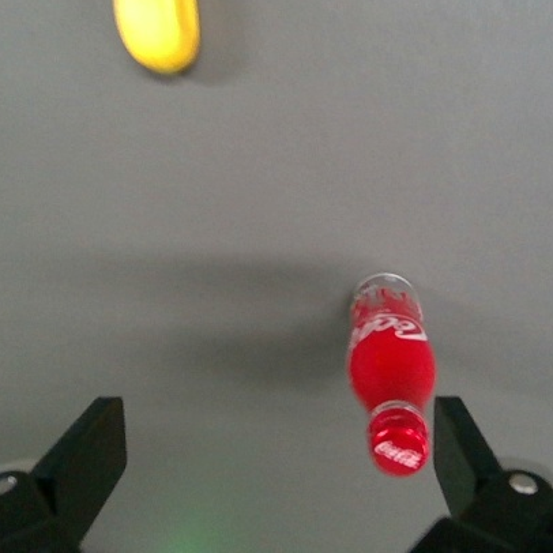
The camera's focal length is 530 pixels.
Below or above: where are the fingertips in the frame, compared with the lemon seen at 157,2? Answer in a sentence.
The fingertips appear below the lemon seen at 157,2 in the frame.
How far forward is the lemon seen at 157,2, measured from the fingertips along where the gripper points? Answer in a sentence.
Along where the gripper points, the separation between its tips and the lemon seen at 157,2 is 197mm.
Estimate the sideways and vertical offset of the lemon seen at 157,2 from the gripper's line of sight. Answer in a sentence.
Aligning the claw with the lemon seen at 157,2 in the gripper's frame takes 85mm left and 171mm up.
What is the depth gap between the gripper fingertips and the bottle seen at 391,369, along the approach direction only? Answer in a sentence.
Only counting the approach direction, the bottle seen at 391,369 is forward of the fingertip plane by 108mm.
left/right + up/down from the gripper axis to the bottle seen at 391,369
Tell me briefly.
It's 53mm right and 33mm down in the gripper's frame.
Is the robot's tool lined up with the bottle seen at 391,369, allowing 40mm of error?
No.
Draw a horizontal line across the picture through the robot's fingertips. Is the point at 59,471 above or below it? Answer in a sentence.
In the picture, the point at 59,471 is below the robot's fingertips.
